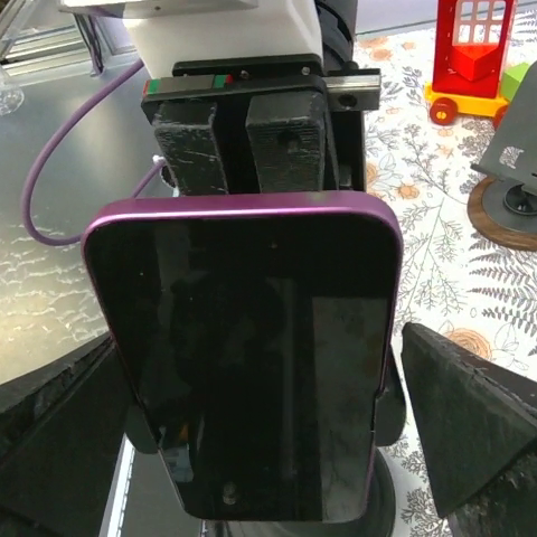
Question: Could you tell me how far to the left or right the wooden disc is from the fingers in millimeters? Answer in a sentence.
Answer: For the fingers to line up with the wooden disc, the hand should shift 203 mm right.

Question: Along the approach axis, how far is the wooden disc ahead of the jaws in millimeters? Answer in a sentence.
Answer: The forward distance from the fingertips along the gripper's pointing direction to the wooden disc is 200 mm.

